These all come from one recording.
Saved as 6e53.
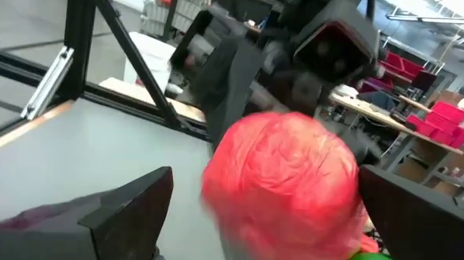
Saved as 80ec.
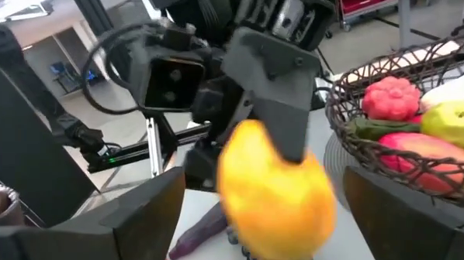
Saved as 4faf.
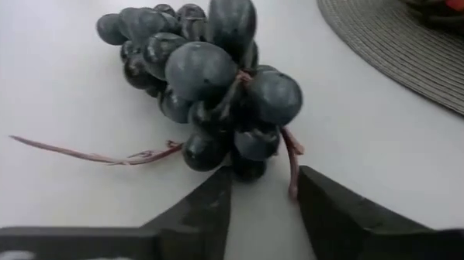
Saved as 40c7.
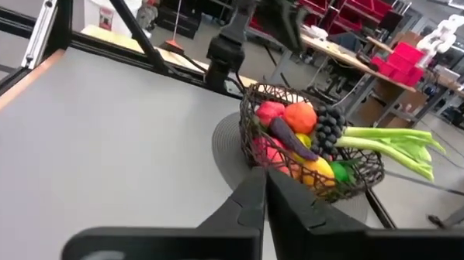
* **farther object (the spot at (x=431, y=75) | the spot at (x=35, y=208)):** The spot at (x=431, y=75)
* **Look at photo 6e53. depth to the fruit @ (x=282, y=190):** 3.8 inches
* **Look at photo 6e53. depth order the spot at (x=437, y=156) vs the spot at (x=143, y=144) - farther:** The spot at (x=437, y=156)
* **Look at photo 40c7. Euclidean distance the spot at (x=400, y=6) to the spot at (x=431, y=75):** 85.2 inches
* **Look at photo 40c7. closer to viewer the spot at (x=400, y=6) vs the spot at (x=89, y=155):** The spot at (x=89, y=155)
